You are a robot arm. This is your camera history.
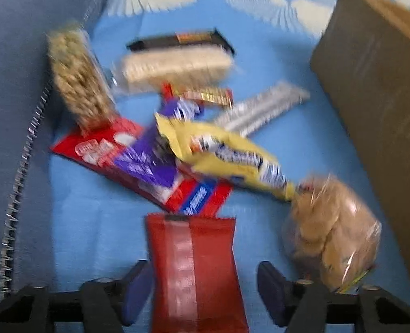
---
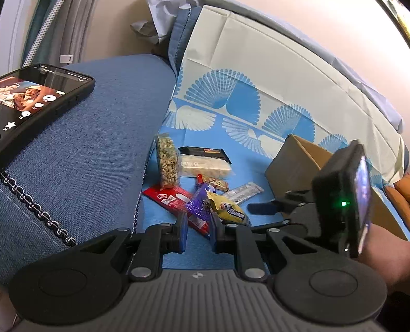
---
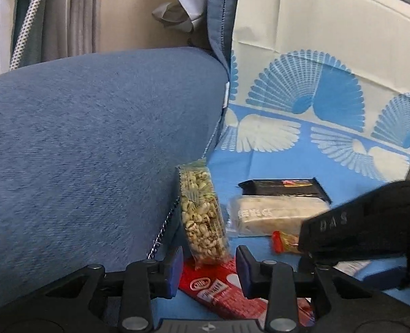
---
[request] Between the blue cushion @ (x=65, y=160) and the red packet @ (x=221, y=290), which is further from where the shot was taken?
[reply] The red packet.
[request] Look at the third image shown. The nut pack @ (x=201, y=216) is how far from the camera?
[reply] It's roughly 17.9 centimetres from the lens.
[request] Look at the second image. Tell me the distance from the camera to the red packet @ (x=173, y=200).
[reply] About 29.5 centimetres from the camera.
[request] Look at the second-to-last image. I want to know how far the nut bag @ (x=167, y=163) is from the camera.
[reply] I'd say 27.7 centimetres.
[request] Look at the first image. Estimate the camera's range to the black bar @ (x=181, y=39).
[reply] I'd estimate 32.5 centimetres.
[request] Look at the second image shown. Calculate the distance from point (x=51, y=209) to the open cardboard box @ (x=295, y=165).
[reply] It comes to 41.5 centimetres.
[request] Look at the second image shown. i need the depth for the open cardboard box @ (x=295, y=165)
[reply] Close to 38.4 centimetres.
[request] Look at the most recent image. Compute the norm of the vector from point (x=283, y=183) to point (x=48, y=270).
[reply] roughly 29.3 centimetres
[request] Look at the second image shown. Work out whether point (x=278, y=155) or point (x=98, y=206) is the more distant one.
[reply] My answer is point (x=278, y=155).
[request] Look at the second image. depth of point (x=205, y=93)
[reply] Close to 61.8 centimetres.
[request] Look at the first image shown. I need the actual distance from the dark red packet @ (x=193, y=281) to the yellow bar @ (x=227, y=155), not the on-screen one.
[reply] approx 7.9 centimetres
